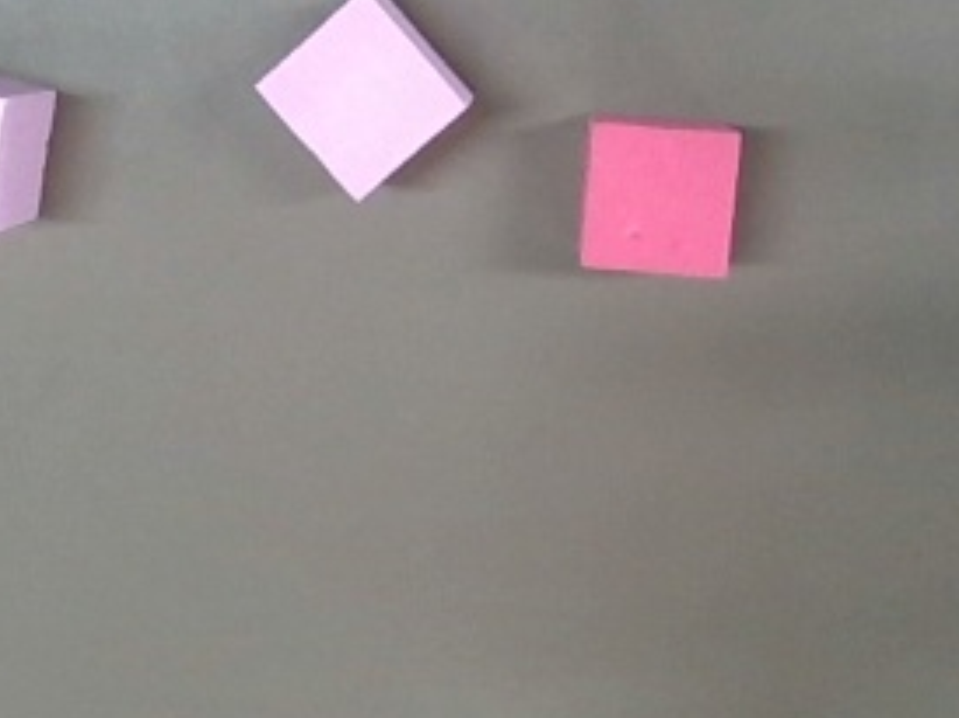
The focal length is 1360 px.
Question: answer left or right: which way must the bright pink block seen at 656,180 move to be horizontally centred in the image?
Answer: left

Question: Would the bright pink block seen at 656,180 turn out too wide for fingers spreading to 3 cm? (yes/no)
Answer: yes

